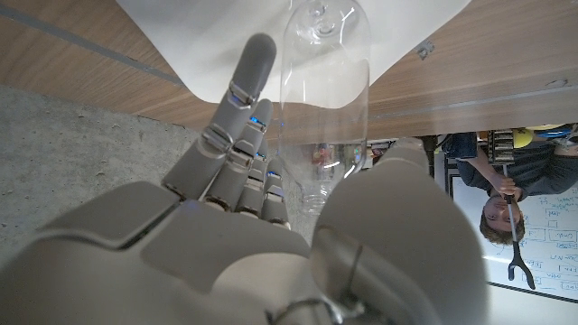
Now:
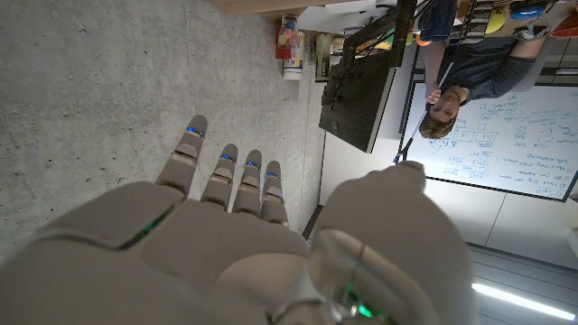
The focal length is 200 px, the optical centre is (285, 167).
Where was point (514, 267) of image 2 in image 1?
out of view
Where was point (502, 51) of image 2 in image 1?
[544, 151]
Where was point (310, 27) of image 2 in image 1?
[337, 142]
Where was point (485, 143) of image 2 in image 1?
[566, 243]
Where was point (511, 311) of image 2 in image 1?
out of view
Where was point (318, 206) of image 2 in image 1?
hidden
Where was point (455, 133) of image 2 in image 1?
hidden
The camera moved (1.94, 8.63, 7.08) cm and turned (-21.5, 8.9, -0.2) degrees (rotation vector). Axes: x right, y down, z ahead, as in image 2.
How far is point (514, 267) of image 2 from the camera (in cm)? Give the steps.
Same point in image 1: out of view, so can't triangulate
Depth ~ 183.7 cm
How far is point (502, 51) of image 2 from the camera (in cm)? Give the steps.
Same point in image 1: (544, 151)
Lens distortion: small, but non-square pixels can throw off triangulation
Depth ~ 108.9 cm
